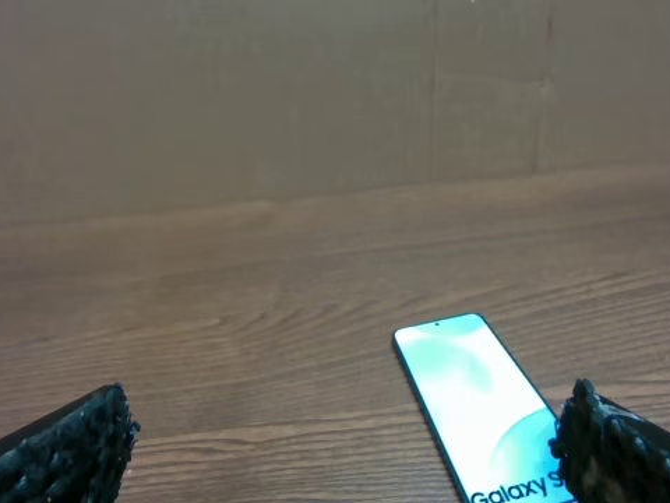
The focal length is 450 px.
From the camera's viewpoint, the closer of the spot at <459, 292> and the spot at <275, 64> is the spot at <459, 292>.
From where the picture was taken, the spot at <183, 192> is about 61cm away.
In this image, the depth of the spot at <359, 118> is roughly 58cm.
From where the picture was taken, the spot at <39, 133> is about 57cm away.
The camera sees the spot at <547, 264> at a depth of 43cm.
